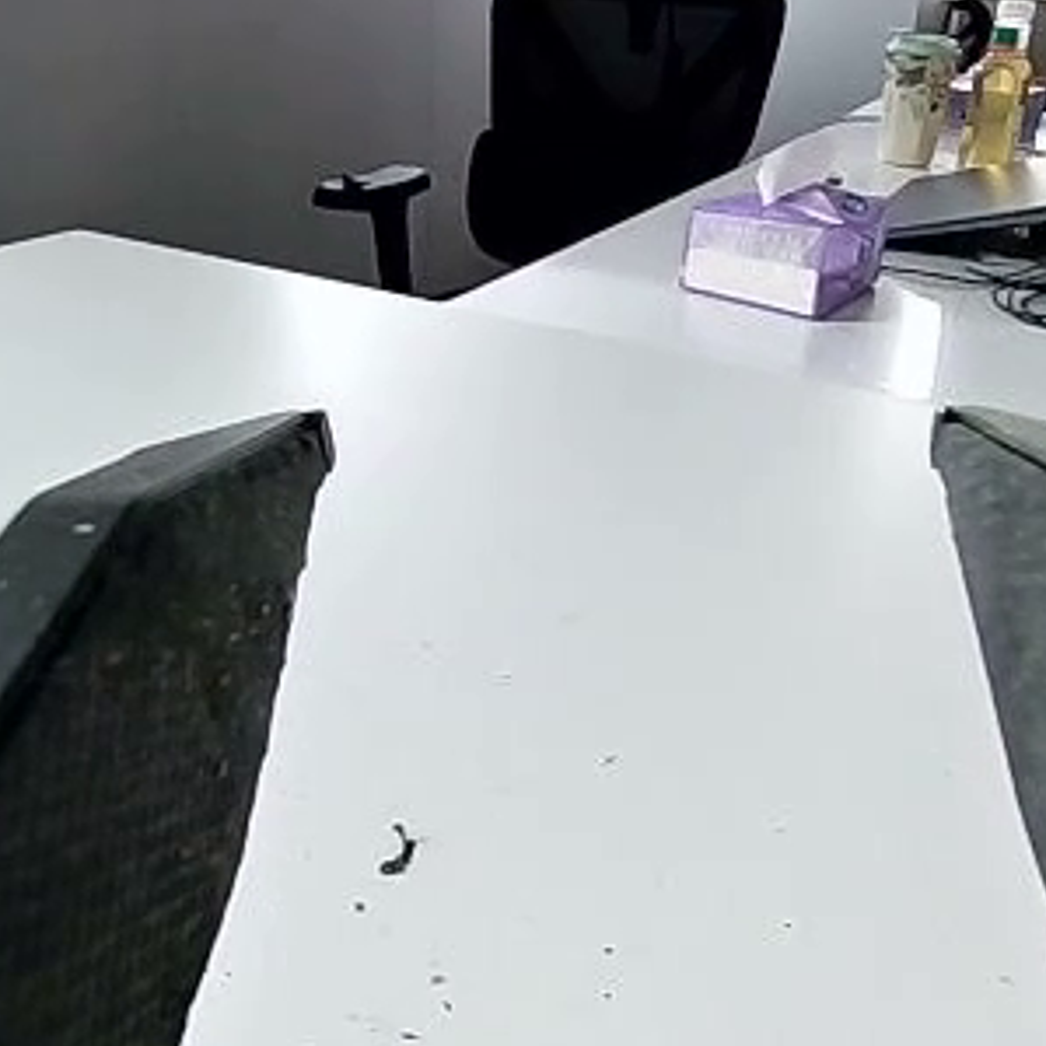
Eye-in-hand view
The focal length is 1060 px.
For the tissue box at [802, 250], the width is 6.8 cm.
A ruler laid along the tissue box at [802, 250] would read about 12.5 cm.
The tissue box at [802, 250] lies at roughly 63.7 cm from the camera.
